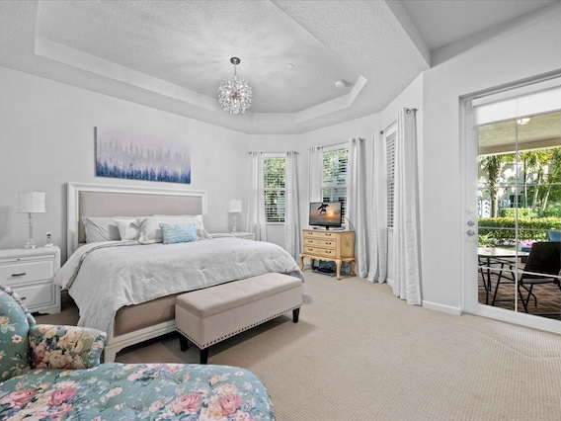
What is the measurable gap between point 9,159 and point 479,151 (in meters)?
5.23

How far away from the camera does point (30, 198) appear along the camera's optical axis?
9.45 feet

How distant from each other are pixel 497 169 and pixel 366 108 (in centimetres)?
216

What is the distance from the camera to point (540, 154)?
8.72ft

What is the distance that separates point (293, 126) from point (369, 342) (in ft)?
13.4

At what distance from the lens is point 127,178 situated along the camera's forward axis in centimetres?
401

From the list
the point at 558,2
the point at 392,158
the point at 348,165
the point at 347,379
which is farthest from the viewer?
the point at 348,165

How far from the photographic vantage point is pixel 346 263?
5.10 metres

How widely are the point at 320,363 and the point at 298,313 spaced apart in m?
0.77

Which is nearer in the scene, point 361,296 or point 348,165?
point 361,296

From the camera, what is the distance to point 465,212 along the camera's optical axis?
9.99ft

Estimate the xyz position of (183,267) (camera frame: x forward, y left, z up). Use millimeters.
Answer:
(2463, 873, -507)

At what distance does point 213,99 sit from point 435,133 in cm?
324

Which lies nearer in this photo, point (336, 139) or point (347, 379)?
point (347, 379)

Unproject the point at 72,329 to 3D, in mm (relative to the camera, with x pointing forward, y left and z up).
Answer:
(1241, 946, -540)

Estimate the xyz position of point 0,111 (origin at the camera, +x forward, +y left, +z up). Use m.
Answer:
(3.05, 3.14, 1.12)

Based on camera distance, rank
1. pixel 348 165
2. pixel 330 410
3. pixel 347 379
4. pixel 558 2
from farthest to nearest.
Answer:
1. pixel 348 165
2. pixel 558 2
3. pixel 347 379
4. pixel 330 410

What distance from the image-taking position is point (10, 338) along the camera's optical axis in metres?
1.15

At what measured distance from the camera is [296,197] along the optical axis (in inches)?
223

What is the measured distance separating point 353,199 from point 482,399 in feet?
11.8

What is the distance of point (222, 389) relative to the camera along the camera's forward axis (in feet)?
3.41

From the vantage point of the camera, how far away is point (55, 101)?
3401mm

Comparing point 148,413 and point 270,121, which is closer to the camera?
point 148,413
